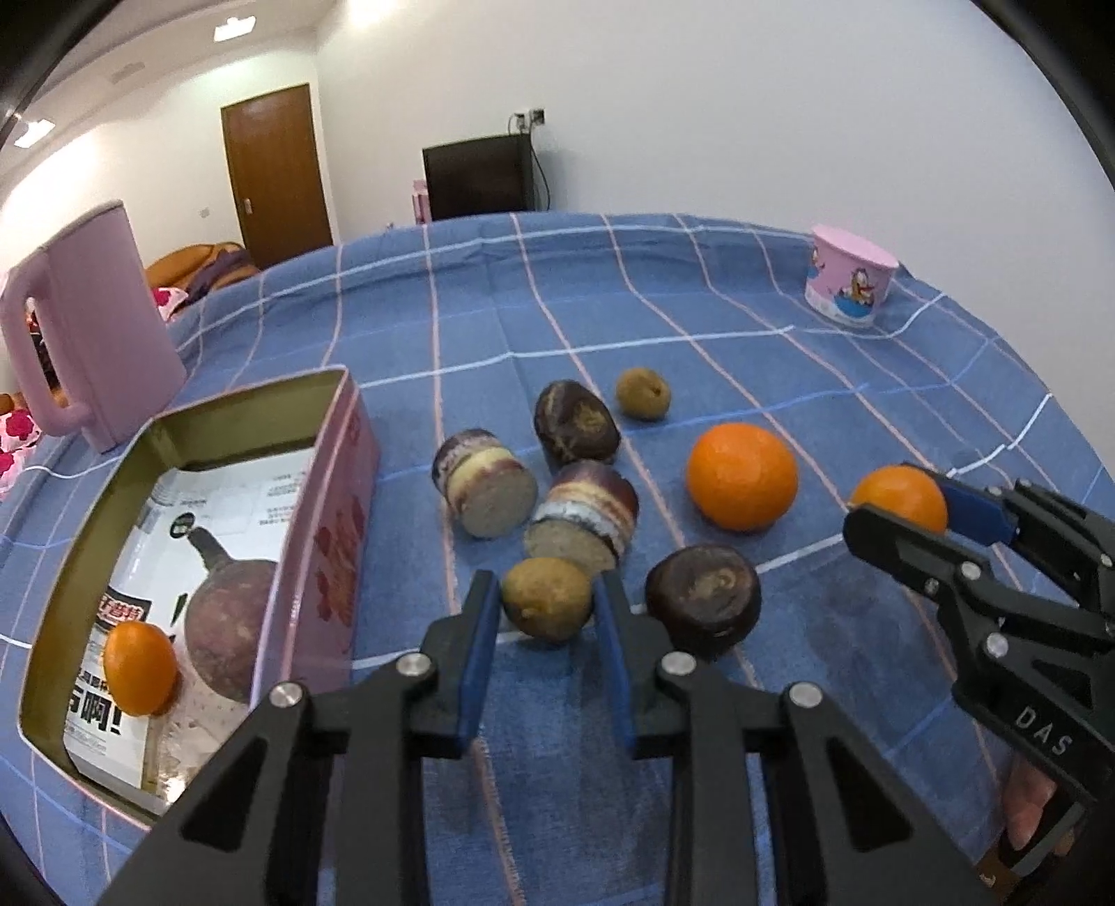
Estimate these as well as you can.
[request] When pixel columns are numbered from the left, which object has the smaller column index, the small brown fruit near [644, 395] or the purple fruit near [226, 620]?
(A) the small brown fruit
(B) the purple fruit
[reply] (B) the purple fruit
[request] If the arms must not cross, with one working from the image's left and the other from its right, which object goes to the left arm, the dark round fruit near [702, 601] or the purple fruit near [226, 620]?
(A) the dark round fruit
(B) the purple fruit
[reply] (B) the purple fruit
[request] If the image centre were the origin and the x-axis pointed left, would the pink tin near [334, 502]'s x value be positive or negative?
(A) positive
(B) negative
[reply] (A) positive
